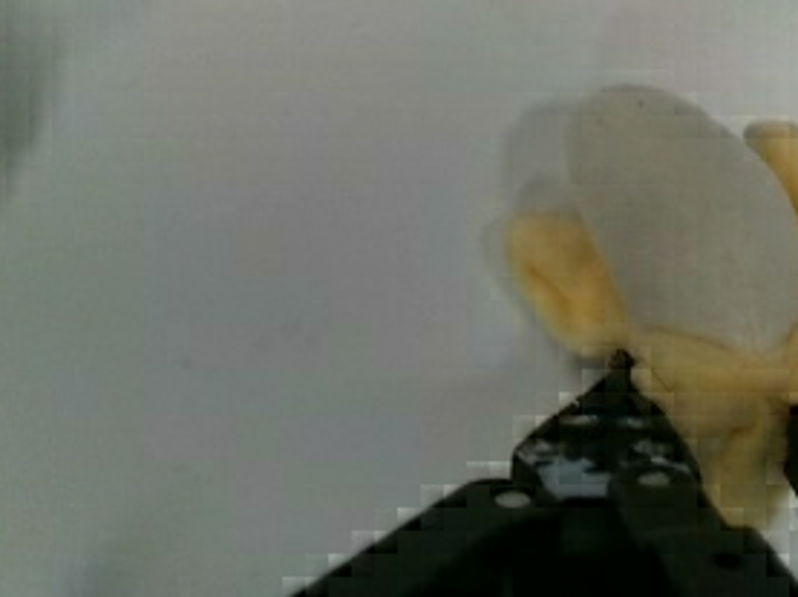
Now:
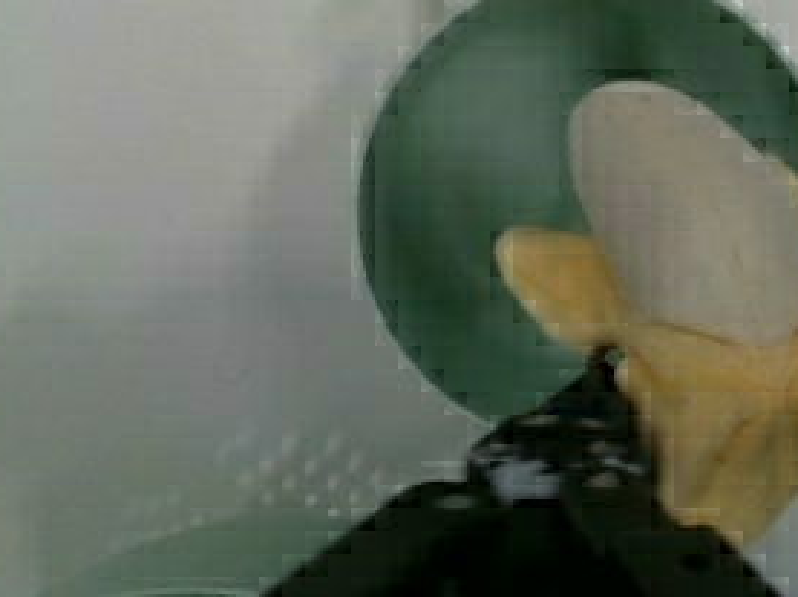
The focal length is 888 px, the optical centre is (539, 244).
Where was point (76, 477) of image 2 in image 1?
out of view
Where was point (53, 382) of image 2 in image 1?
out of view
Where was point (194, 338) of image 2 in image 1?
out of view
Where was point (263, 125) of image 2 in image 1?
out of view
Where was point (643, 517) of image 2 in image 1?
on the gripper
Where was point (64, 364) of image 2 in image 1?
out of view
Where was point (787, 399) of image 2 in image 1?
moved
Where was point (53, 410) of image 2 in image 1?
out of view
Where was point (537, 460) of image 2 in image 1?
on the gripper
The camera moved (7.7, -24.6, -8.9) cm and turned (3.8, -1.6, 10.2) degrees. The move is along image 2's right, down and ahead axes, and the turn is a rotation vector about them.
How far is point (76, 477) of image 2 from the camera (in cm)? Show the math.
Match in image 1: out of view, so can't triangulate
Depth: about 29.5 cm
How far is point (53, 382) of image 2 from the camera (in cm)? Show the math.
Match in image 1: out of view, so can't triangulate
Depth: about 29.9 cm
